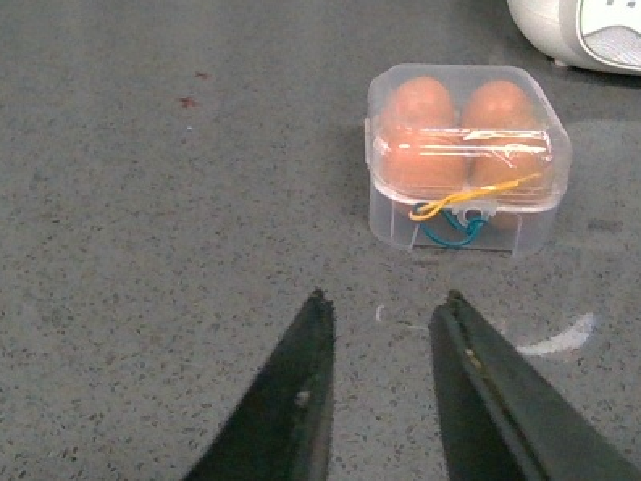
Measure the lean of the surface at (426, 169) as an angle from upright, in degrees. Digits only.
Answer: 18
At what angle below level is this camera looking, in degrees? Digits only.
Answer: 38
